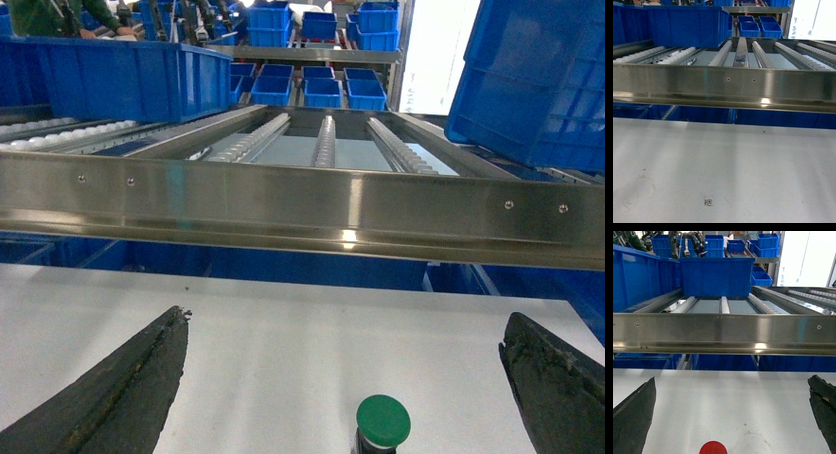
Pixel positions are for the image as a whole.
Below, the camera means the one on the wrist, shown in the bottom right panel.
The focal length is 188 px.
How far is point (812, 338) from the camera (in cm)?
42.3
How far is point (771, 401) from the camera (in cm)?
42.4
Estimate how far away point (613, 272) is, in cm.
46.8
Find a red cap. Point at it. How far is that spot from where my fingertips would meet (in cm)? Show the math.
Where the fingertips would meet: at (730, 388), depth ≈ 10.0 cm
Red cap: at (712, 447), depth ≈ 22.9 cm
Ahead = object depth - fingertip depth = 22.9 - 10.0 = 12.9 cm
Right of the fingertips ≈ -1.1 cm
Down from the fingertips ≈ 10.2 cm
Total distance = √(ahead² + right² + down²) = √(12.9² + (-1.1)² + 10.2²) = 16.5 cm
